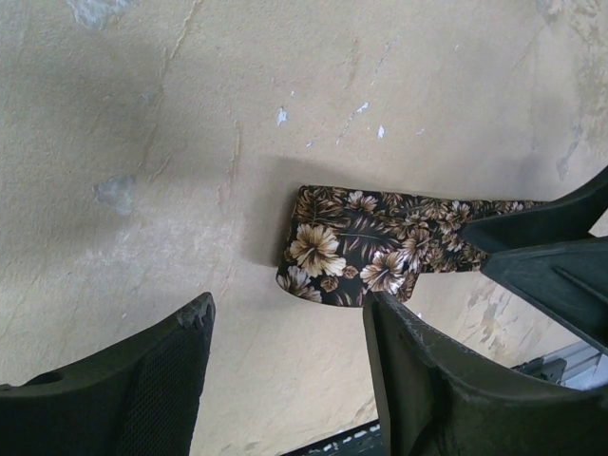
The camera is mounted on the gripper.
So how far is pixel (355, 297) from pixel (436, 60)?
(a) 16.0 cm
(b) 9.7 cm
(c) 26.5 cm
(a)
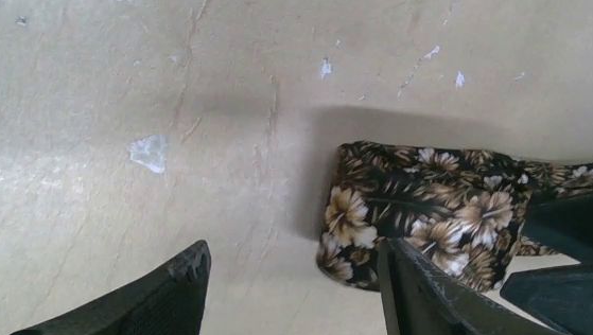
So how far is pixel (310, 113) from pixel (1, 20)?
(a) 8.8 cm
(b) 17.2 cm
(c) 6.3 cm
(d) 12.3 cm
(d)
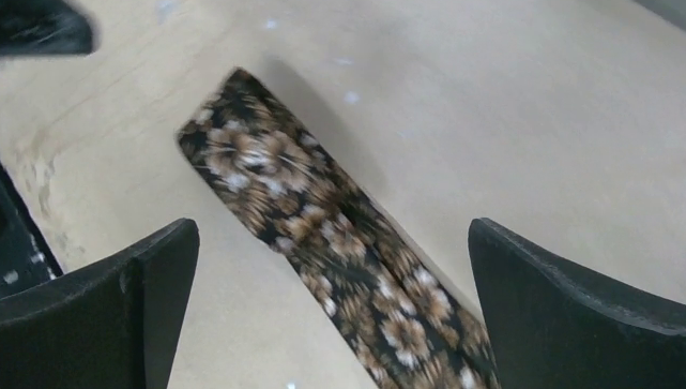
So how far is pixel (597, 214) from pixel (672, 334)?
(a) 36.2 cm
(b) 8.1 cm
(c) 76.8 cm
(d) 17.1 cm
(d)
